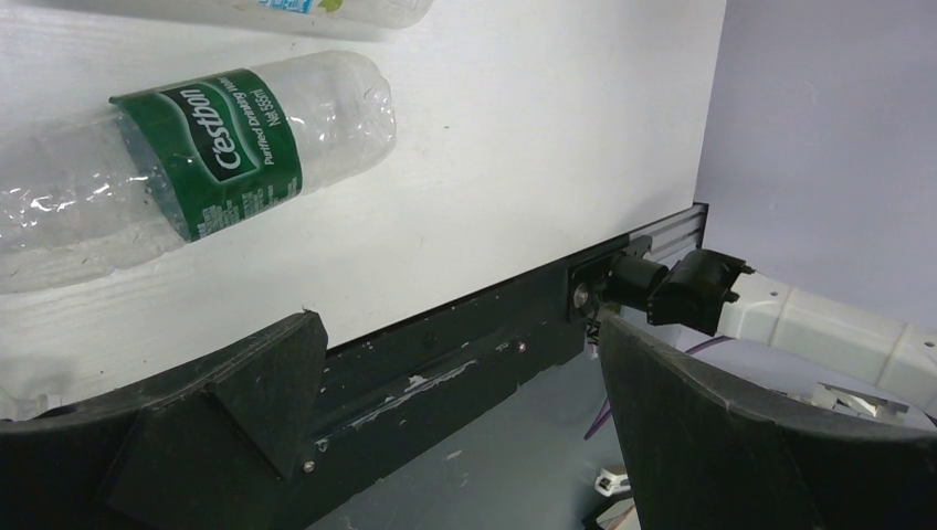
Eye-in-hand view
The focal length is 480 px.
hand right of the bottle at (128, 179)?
Yes
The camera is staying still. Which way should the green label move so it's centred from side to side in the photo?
right
